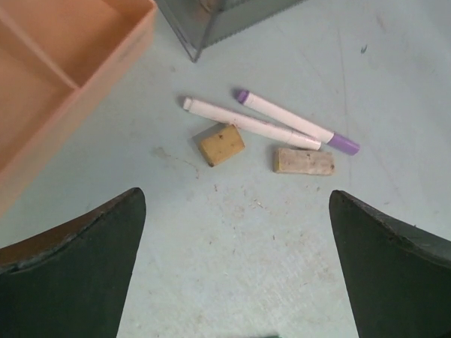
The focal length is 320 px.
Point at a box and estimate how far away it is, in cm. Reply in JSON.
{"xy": [17, 67], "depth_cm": 20.0}
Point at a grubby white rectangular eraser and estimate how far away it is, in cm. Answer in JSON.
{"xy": [296, 161], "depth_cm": 27.2}
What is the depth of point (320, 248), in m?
0.275
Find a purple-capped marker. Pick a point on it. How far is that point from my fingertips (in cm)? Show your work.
Where the fingertips would meet: pixel (235, 197), depth ≈ 14.9 cm
Purple-capped marker: pixel (247, 98), depth ≈ 27.0 cm
Forward = object depth - fingertip depth = 27.0 - 14.9 = 12.1 cm
Right of the fingertips ≈ 0.9 cm
Down from the fingertips ≈ -6.9 cm
Straight-line distance = √(forward² + right² + down²) = √(12.1² + 0.9² + (-6.9)²) = 14.0 cm
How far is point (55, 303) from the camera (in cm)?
7.9
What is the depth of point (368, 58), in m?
0.336
